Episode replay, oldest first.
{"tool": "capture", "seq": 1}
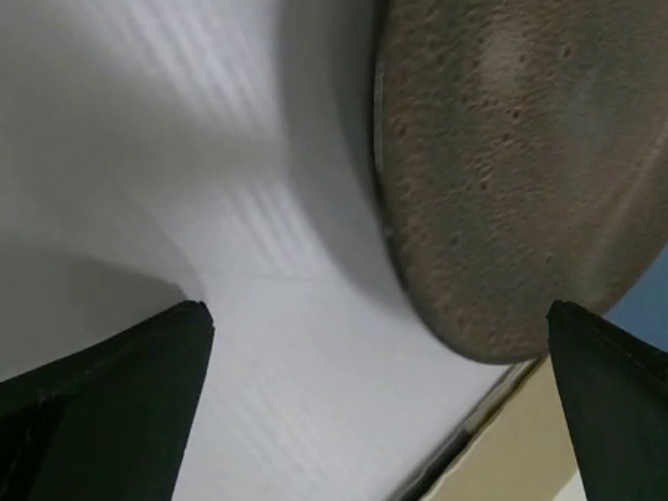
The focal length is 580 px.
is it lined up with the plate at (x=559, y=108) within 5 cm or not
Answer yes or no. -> No
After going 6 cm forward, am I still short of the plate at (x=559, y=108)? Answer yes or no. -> Yes
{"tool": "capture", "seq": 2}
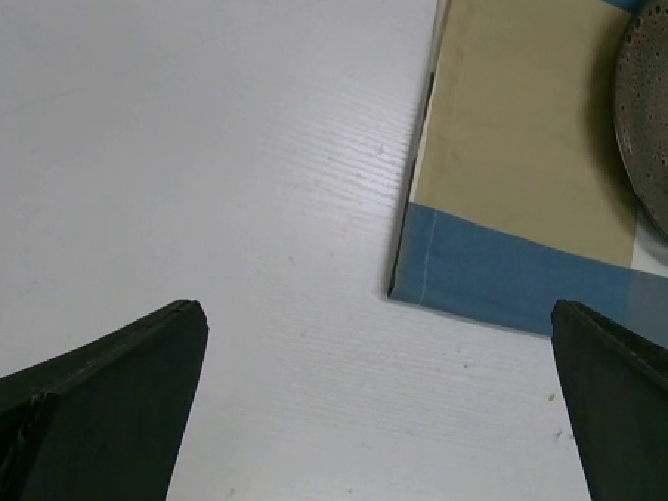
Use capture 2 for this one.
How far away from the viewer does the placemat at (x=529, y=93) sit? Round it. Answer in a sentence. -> The placemat at (x=529, y=93) sits about 41 cm away.
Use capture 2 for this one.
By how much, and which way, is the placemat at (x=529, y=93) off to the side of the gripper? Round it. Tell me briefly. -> Maybe 10 cm right.
